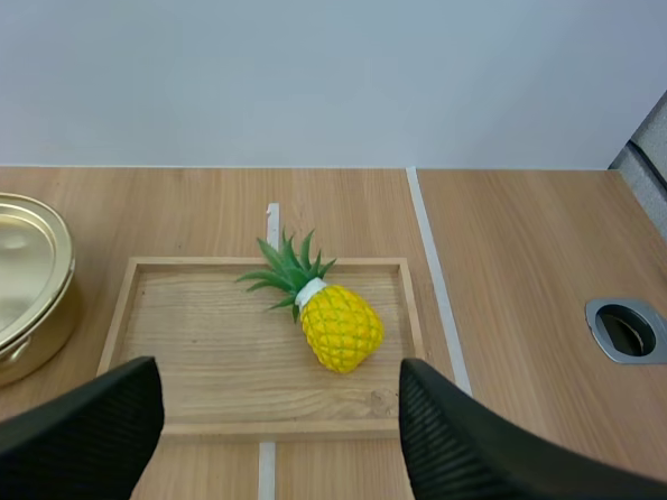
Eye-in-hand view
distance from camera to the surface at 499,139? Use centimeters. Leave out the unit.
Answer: 50.6
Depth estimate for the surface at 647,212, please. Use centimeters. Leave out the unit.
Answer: 51.0
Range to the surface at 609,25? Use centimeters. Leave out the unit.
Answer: 40.7
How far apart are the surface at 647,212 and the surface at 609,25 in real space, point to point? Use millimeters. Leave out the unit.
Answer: 225
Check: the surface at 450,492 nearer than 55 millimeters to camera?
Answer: No.
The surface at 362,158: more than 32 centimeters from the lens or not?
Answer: Yes.
